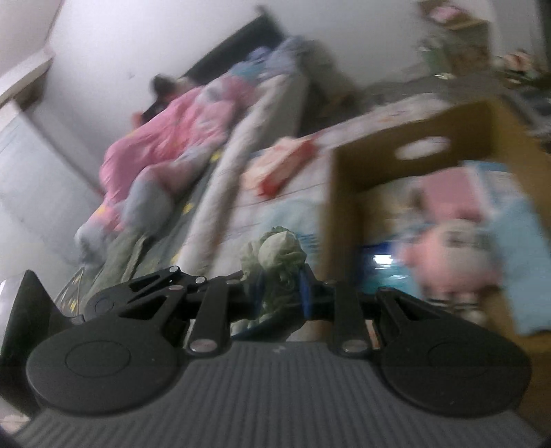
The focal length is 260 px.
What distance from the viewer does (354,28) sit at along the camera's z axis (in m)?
1.406

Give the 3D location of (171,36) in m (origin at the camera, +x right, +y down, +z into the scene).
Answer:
(-0.937, -1.503, 1.685)

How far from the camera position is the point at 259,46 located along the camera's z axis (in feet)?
5.289

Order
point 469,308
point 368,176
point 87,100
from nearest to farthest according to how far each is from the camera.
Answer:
point 469,308
point 368,176
point 87,100

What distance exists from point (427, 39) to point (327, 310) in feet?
6.250

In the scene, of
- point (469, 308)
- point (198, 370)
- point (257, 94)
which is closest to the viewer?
point (198, 370)

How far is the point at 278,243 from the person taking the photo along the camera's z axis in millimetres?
135

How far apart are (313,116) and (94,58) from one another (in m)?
2.491

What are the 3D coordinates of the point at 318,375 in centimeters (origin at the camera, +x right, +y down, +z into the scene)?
(0.8, 3.6, 4.8)

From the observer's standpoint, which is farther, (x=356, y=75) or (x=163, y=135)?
(x=356, y=75)

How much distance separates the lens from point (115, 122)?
2.539 m

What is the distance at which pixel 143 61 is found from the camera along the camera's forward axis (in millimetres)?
1891

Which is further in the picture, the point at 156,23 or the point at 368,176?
the point at 156,23

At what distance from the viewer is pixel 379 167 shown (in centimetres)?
39.7

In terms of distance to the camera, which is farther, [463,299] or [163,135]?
[163,135]

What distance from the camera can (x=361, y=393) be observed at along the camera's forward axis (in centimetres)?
4.1

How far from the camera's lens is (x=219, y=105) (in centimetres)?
108.9

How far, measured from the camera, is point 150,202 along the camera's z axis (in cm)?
77.6

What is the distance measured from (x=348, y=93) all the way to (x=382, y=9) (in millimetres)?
708

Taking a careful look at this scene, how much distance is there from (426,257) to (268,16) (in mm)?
1904

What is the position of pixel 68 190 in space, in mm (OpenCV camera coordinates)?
(-2431, -237, 2198)

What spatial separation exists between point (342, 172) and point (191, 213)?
1.732 ft

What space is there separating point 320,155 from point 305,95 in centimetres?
110.7
